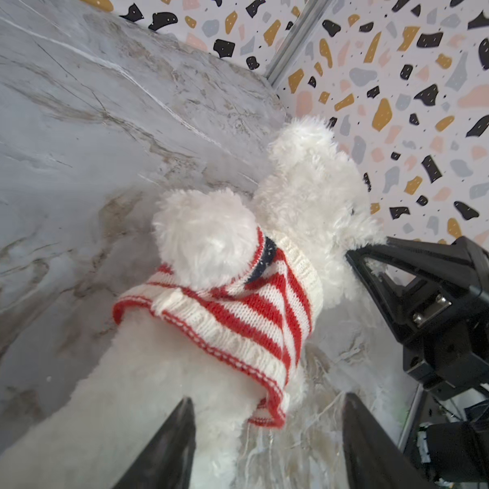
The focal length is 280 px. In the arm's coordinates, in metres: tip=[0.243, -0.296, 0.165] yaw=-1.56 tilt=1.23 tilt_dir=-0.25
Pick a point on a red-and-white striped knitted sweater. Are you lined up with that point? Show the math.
Red-and-white striped knitted sweater: pixel (250, 320)
Going straight down, the gripper lands at: (135, 458)
Offset right in the picture ≈ 0.005 m
Offset up in the picture ≈ 0.044 m
Picture right, in the arm's axes = (cos(yaw), sin(yaw)) = (cos(-1.56), sin(-1.56)) = (0.011, -1.000)
Picture up, in the arm's axes = (-sin(yaw), cos(yaw)) = (1.000, 0.011)
Move = offset right · picture right + offset up · picture up = 0.005 · (0.011, -1.000) + 0.044 · (1.000, 0.011) = (0.044, -0.005) m
Goal = tip + move = (0.243, -0.296) + (0.044, -0.005) = (0.287, -0.301) m
Length of the move = √(0.044² + (-0.005)²) = 0.044 m
Lined up (within 0.02 m)? 0.044 ≥ 0.02, so no
